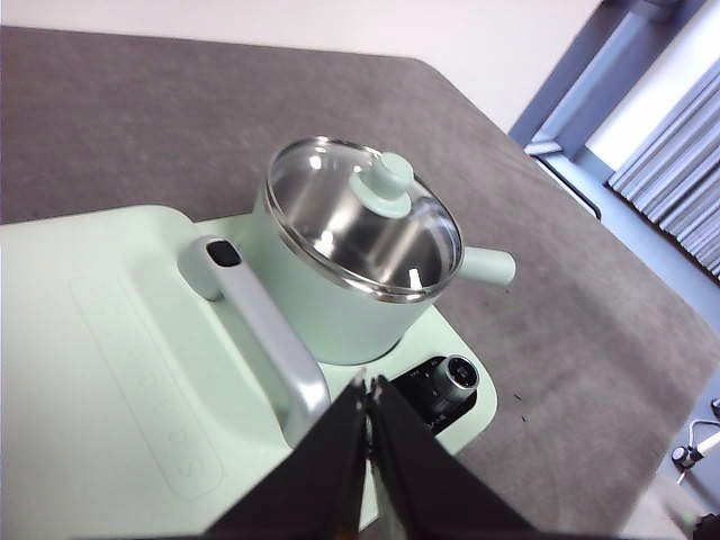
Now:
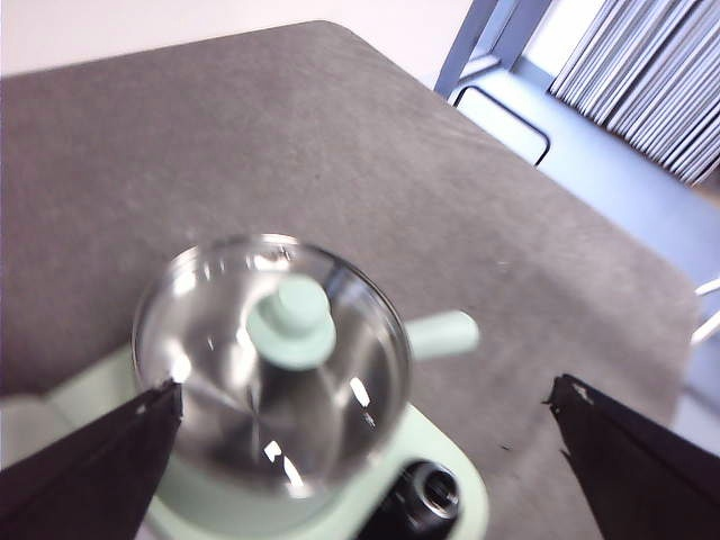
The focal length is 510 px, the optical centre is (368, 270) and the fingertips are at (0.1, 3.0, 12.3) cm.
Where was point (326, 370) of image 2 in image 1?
[395, 240]
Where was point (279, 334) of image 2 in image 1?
[373, 190]
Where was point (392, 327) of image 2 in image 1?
[450, 233]
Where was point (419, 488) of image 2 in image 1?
[444, 367]
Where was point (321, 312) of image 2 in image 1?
[407, 180]
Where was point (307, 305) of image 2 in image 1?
[400, 171]
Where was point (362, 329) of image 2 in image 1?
[427, 226]
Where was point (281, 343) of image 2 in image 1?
[373, 195]
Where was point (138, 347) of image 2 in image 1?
[273, 179]
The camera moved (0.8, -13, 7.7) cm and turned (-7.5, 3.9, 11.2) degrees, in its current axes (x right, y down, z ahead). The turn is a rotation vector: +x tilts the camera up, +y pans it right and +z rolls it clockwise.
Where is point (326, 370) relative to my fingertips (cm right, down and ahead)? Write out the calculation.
In image 1: (395, 240)
Lens distortion: small
Without the rotation = (395, 240) rotated by (7.5, -3.9, -11.2) degrees = (348, 171)
Parallax in y = 171 − 370 = -199 px
Pixels from centre = 171 − 270 = -99 px
Depth = (focal length × move down − pixels from centre × move ahead) ÷ parallax = (510 × (-13) − (-99) × 7.7) ÷ (-199) = (-6630 − (-762.3)) ÷ (-199) = -5867.7 ÷ (-199) = 29.5 cm
Right of the camera = (x − centre x) × depth ÷ focal length = (326 − 368) × 29.5 ÷ 510 = -2.4 cm
Down from the camera = (y − centre y) × depth ÷ focal length = (370 − 270) × 29.5 ÷ 510 = 5.8 cm
Offset = (right, down, depth) − fingertips = (-2.4, 5.8, 29.5) − (0.1, 3.0, 12.3) = (-2.5, 2.8, 17.2) cm
Between the fingers? no
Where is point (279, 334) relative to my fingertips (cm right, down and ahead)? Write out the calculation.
In image 1: (373, 190)
Lens distortion: small
Without the rotation = (373, 190) rotated by (7.5, -3.9, -11.2) degrees = (315, 124)
Parallax in y = 124 − 334 = -210 px
Pixels from centre = 124 − 270 = -146 px
Depth = (focal length × move down − pixels from centre × move ahead) ÷ parallax = (510 × (-13) − (-146) × 7.7) ÷ (-210) = (-6630 − (-1124.2)) ÷ (-210) = -5505.8 ÷ (-210) = 26.2 cm
Right of the camera = (x − centre x) × depth ÷ focal length = (279 − 368) × 26.2 ÷ 510 = -4.6 cm
Down from the camera = (y − centre y) × depth ÷ focal length = (334 − 270) × 26.2 ÷ 510 = 3.3 cm
Offset = (right, down, depth) − fingertips = (-4.6, 3.3, 26.2) − (0.1, 3.0, 12.3) = (-4.7, 0.3, 13.9) cm
Between the fingers? no
